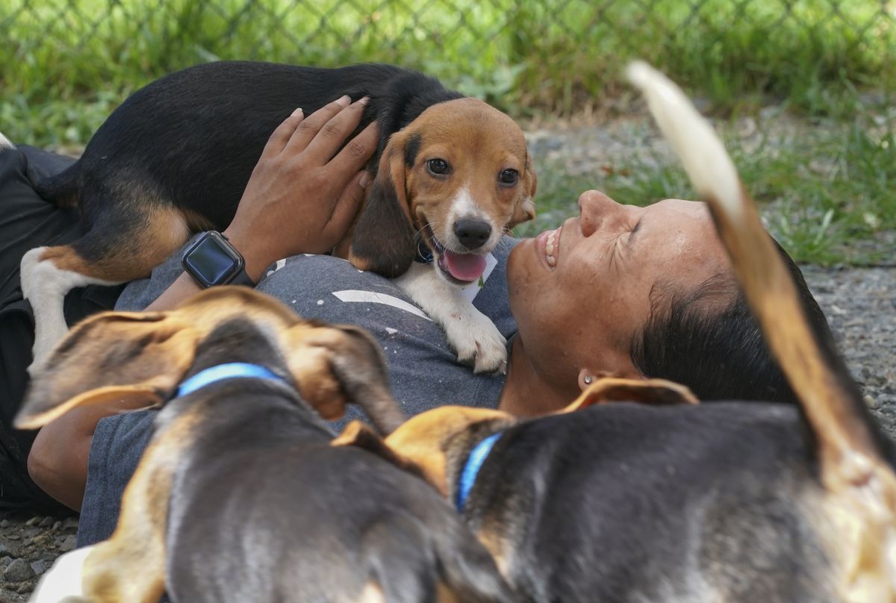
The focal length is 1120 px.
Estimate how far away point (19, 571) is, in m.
3.010
